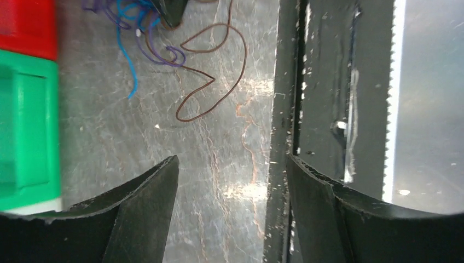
<question>To centre the green tray at [29, 142] in the photo, should the camera be panned right or left?</question>
<answer>Left</answer>
<question>Which side should I shove the red bin at [28, 27] from, right or left, so it slides out of the frame across the closer side edge?</question>
<answer>Right</answer>
